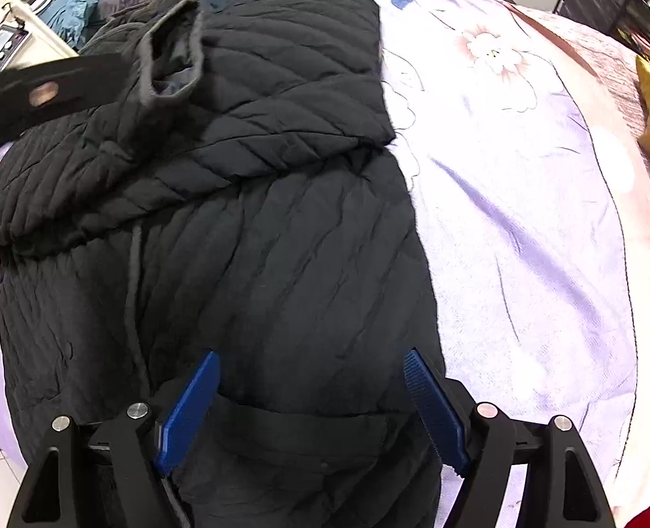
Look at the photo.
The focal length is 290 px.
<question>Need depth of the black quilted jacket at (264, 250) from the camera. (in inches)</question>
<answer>7 in</answer>
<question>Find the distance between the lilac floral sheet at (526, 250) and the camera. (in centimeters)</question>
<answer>20 cm</answer>
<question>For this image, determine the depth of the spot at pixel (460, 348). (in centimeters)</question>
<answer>19 cm</answer>
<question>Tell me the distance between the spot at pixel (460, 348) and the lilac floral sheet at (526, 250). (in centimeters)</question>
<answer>10 cm</answer>
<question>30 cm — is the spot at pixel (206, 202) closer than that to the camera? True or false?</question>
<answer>true</answer>
